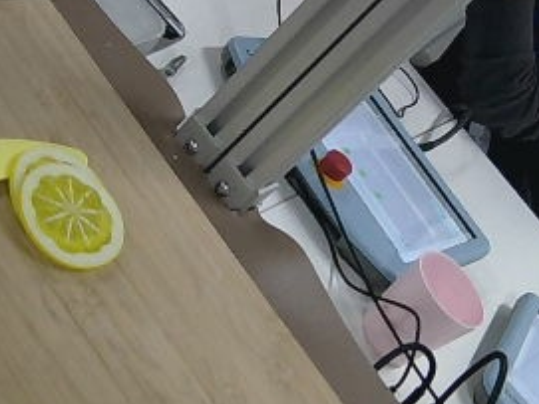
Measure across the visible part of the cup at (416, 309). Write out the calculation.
True size: about 6.2 cm
Edge pixels: (399, 277), (437, 345)
Apparent size = sqrt((437 - 399)^2 + (345 - 277)^2) = 78 px
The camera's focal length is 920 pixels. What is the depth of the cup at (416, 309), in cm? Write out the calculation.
Distance from the camera = focal length * true size / apparent size = 920 * 6.2 / 78 = 73.1 cm
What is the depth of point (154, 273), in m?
0.474
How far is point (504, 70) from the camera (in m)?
1.193
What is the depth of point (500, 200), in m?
1.184
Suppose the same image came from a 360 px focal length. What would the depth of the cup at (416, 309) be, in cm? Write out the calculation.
Distance from the camera = focal length * true size / apparent size = 360 * 6.2 / 78 = 28.6 cm
